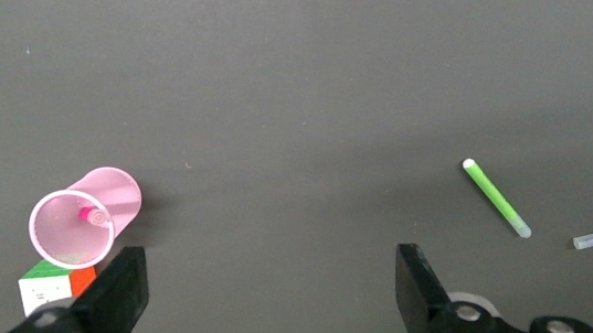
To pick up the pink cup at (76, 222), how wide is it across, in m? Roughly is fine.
Best guess: 0.08 m.
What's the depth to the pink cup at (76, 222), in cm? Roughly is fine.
Depth: 51 cm.
